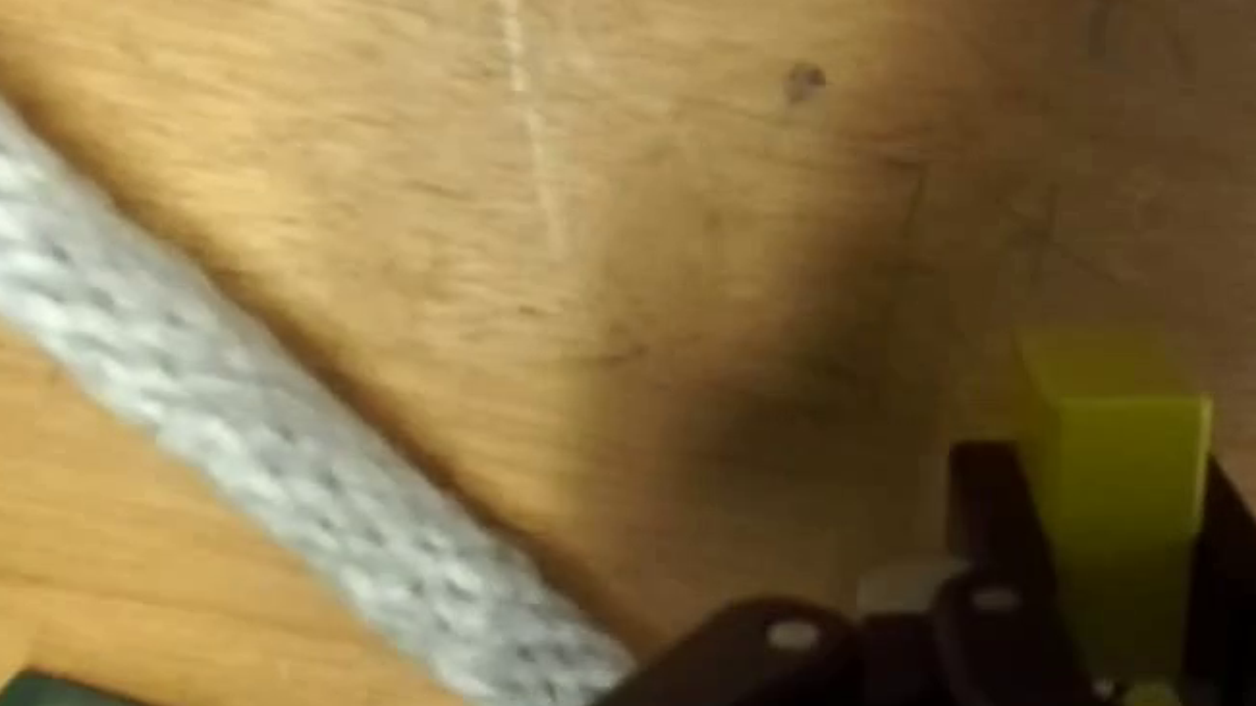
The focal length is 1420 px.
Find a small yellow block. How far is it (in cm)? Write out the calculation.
Pixel: (1125, 500)
Endpoints: (1035, 502), (1202, 517)
Size in pixels = sqrt((1202 - 1035)**2 + (517 - 502)**2) = 168 px
Real size ~ 1.7 cm
Depth = focal length * real size / size in pixels = 1420 * 1.7 / 168 = 14.4 cm
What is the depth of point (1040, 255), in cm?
17.7
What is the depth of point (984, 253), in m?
0.18
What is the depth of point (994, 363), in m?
0.18
